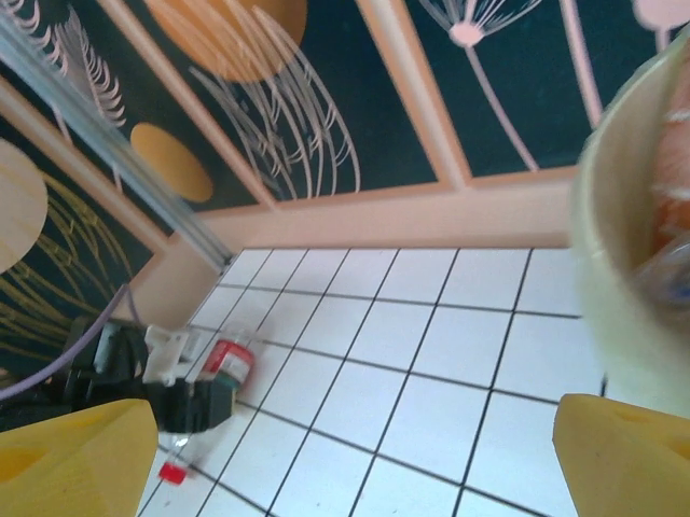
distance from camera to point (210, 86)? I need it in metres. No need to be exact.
Maybe 0.58 m.
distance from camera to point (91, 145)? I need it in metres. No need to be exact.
Maybe 0.77 m.
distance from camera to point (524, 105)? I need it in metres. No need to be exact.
Maybe 0.42 m.
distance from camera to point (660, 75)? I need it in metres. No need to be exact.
Maybe 0.20 m.
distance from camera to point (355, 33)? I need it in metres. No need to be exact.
Maybe 0.43 m.
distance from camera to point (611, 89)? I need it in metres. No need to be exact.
Maybe 0.37 m.
